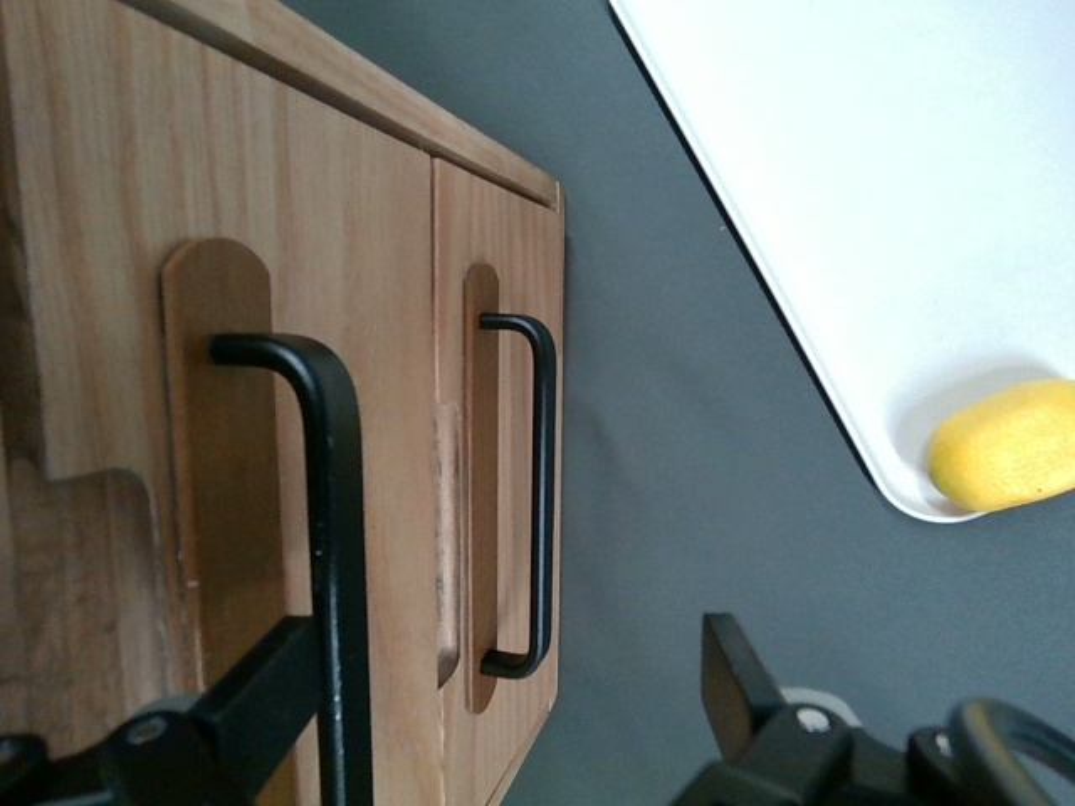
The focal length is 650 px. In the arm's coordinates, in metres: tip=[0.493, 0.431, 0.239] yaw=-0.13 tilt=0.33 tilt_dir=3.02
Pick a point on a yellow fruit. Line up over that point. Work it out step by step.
Yellow fruit: at (1001, 454)
Where the gripper would land: (667, 434)
Error right in the image ≈ 0.163 m
Error up in the image ≈ 0.005 m (measured in the arm's xy plane; from this camera angle, the point appears below the landing spot)
Image right, in the arm's axes = (cos(yaw), sin(yaw)) = (cos(-0.13), sin(-0.13)) = (0.992, -0.130)
Image up, in the arm's axes = (-sin(yaw), cos(yaw)) = (0.130, 0.992)
Move = error right · image right + error up · image up = 0.163 · (0.992, -0.130) + 0.005 · (0.130, 0.992) = (0.162, -0.016) m
New position = tip + move = (0.493, 0.431) + (0.162, -0.016) = (0.655, 0.415) m
Length of the move = √(0.162² + (-0.016)²) = 0.163 m
Already lined up (within 0.02 m)? 0.163 ≥ 0.02, so no
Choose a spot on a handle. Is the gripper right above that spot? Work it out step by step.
Handle: at (498, 664)
Where the gripper would land: (667, 434)
Error right in the image ≈ -0.059 m
Error up in the image ≈ -0.088 m
Image right, in the arm's axes = (cos(yaw), sin(yaw)) = (cos(-0.13), sin(-0.13)) = (0.992, -0.130)
Image up, in the arm's axes = (-sin(yaw), cos(yaw)) = (0.130, 0.992)
Move = error right · image right + error up · image up = -0.059 · (0.992, -0.130) + (-0.088) · (0.130, 0.992) = (-0.070, -0.080) m
New position = tip + move = (0.493, 0.431) + (-0.070, -0.080) = (0.423, 0.351) m
Length of the move = √((-0.070)² + (-0.080)²) = 0.106 m
Lined up (within 0.02 m)? 0.106 ≥ 0.02, so no
